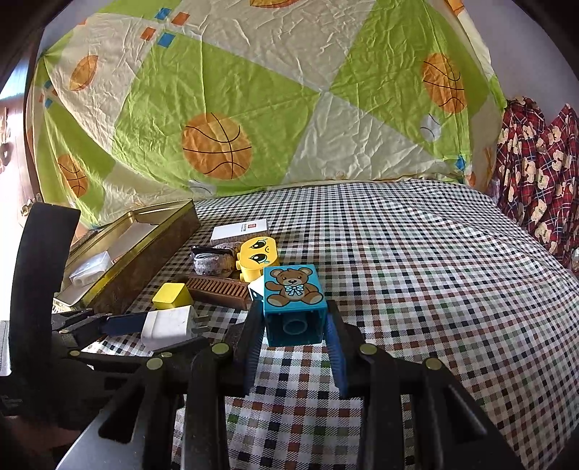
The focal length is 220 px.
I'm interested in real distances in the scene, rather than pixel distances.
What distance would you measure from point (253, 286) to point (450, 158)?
0.532 m

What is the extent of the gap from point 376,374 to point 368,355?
10mm

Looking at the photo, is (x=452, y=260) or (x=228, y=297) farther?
(x=452, y=260)

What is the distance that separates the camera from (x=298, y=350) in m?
0.151

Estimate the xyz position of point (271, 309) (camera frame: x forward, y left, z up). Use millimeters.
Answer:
(103, 10, -29)

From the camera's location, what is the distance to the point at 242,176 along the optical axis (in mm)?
456

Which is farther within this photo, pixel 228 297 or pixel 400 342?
pixel 228 297

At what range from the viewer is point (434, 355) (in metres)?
0.125

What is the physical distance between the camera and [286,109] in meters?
0.380

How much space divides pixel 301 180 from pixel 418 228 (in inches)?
10.70

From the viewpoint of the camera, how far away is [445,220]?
0.929 ft

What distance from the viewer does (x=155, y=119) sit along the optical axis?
1.199 feet

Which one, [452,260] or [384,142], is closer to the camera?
[452,260]

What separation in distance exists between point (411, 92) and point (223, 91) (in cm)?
39.9

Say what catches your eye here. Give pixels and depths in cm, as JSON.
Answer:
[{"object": "checked tablecloth", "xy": [415, 271], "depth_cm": 20.8}, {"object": "green basketball-print sheet", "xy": [253, 108], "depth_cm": 37.6}, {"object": "blue teddy-bear block", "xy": [293, 303], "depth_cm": 10.6}]

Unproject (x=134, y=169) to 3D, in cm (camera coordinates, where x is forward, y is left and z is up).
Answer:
(43.8, 40.5, 20.5)

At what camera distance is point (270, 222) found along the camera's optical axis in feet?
1.161

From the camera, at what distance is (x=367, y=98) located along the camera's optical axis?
1.188ft
